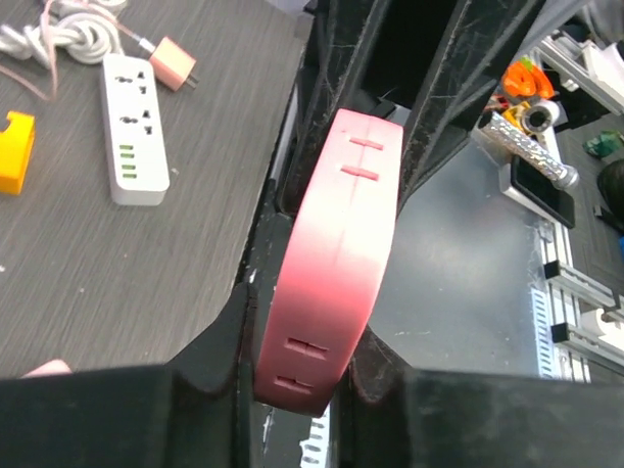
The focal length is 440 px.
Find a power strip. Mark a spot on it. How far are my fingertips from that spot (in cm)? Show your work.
Where the fingertips would meet: at (299, 301), depth: about 14.9 cm
Power strip: at (130, 99), depth: about 44.4 cm
Ahead = object depth - fingertip depth = 44.4 - 14.9 = 29.5 cm
Right of the fingertips: about -17.8 cm
Down from the fingertips: about -16.7 cm
Straight-line distance = sqrt(ahead^2 + right^2 + down^2) = sqrt(29.5^2 + (-17.8)^2 + (-16.7)^2) = 38.3 cm
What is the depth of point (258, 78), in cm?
59.2
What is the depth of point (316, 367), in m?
0.08
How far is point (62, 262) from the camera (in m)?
0.38
